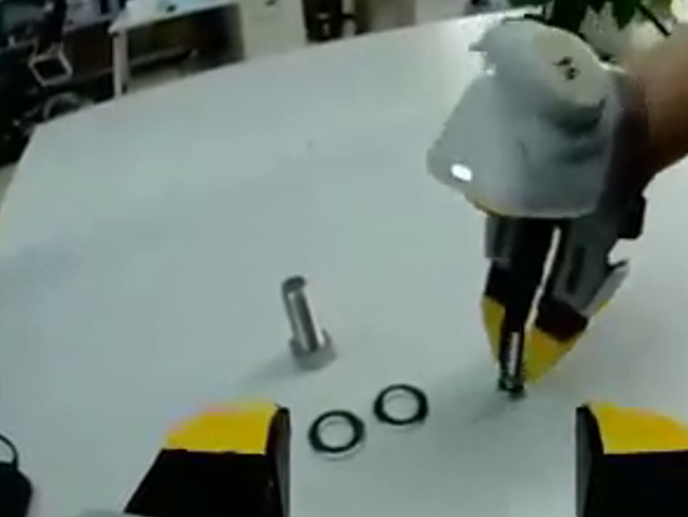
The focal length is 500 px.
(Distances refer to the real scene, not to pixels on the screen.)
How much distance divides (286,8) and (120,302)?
2.800 m

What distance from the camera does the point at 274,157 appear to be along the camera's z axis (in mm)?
646

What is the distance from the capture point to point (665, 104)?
182mm

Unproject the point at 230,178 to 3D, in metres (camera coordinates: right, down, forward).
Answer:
(-0.146, -0.097, 0.614)

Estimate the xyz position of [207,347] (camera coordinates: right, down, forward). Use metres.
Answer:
(-0.110, 0.072, 0.380)

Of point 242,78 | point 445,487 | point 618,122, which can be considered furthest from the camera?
point 242,78

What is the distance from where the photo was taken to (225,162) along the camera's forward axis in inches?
25.82

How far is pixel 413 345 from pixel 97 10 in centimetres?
527.5

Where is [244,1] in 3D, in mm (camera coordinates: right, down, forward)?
(-650, -1509, 2656)

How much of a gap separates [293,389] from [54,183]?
58.9 cm

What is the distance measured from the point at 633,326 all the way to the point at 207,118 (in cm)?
73.9

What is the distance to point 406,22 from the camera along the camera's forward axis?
324.8 centimetres

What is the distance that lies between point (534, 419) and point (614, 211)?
0.148 meters

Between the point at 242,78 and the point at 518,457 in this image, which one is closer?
the point at 518,457

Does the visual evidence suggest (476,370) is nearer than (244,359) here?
Yes

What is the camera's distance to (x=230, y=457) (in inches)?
3.49

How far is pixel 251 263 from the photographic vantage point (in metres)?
0.464

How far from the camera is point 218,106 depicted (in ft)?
2.859

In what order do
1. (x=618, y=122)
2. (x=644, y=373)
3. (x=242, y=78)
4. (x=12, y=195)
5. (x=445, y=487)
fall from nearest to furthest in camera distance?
(x=618, y=122)
(x=445, y=487)
(x=644, y=373)
(x=12, y=195)
(x=242, y=78)

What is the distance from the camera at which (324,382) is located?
33.9 cm

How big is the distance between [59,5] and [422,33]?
468.6cm

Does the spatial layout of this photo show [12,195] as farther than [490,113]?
Yes

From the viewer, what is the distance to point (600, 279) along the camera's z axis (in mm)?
223
